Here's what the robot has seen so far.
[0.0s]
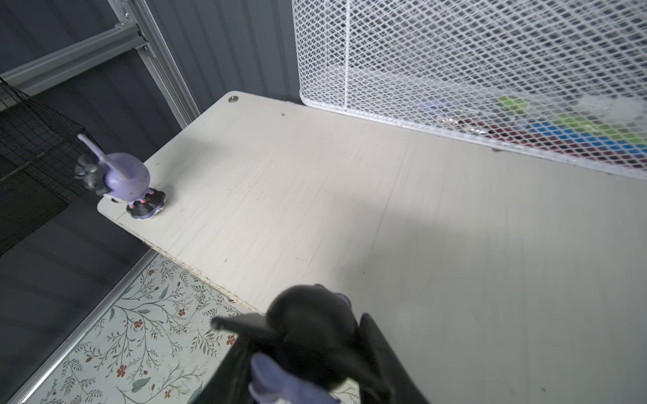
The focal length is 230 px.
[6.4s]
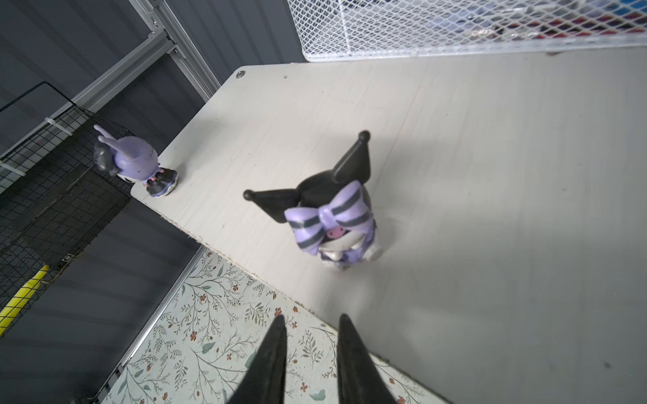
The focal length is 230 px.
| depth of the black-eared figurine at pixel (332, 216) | 0.08 metres |
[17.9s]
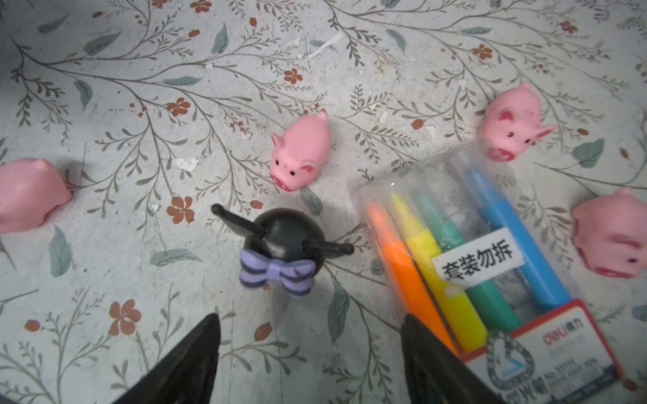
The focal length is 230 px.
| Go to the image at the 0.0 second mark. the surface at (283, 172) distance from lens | 0.21 metres |
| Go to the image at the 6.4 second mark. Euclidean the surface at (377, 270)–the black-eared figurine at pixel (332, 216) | 0.05 metres |
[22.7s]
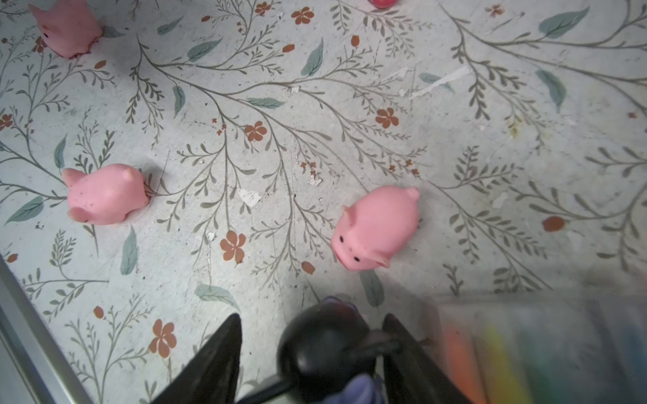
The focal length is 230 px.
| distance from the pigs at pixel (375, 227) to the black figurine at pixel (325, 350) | 0.05 metres |
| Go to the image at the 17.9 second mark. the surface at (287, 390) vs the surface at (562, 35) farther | The surface at (562, 35) |
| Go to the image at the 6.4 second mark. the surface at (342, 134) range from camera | 0.17 metres |
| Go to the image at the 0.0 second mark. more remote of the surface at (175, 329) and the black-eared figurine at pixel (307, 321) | The surface at (175, 329) |
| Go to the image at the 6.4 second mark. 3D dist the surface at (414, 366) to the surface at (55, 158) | 0.60 metres |
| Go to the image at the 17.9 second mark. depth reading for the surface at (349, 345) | 0.13 metres |
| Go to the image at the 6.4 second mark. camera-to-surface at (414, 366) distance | 0.09 metres |
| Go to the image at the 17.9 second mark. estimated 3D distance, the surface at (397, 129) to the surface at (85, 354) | 0.23 metres |
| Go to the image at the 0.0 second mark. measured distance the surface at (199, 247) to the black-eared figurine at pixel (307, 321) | 0.13 metres |
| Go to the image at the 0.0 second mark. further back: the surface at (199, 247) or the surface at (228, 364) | The surface at (199, 247) |
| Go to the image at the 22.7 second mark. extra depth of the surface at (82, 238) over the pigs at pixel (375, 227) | 0.05 metres |
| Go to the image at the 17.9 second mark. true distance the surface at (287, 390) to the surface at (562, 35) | 0.34 metres |
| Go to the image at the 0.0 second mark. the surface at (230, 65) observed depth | 0.45 metres |
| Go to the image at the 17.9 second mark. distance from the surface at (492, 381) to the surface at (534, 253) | 0.07 metres |
